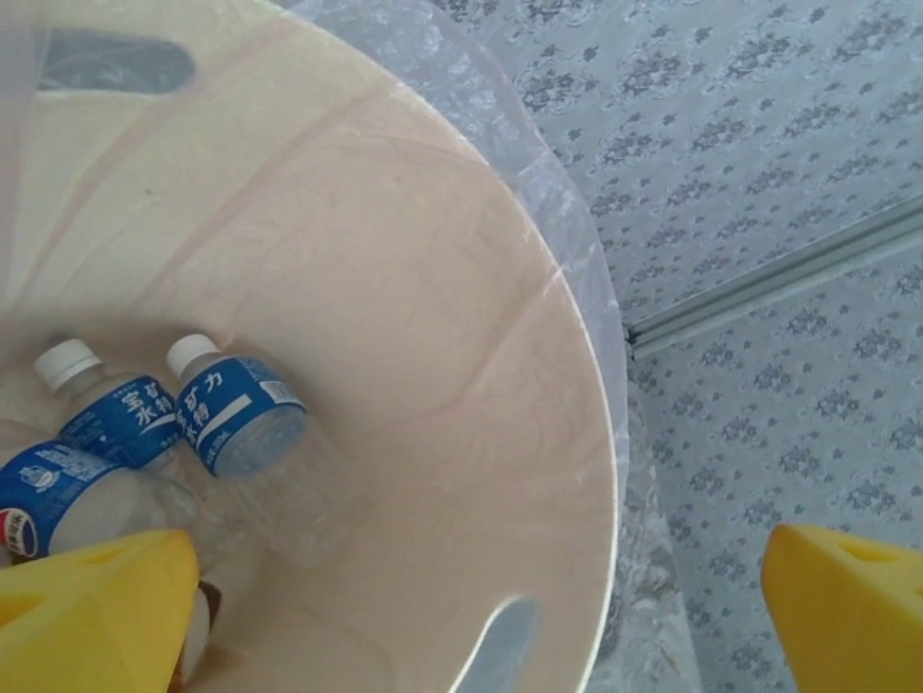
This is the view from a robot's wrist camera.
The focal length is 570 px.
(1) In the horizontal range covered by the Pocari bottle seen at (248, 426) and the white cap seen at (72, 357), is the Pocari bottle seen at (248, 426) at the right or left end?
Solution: Right.
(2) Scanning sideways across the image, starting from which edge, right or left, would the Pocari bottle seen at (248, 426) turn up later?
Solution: Right.
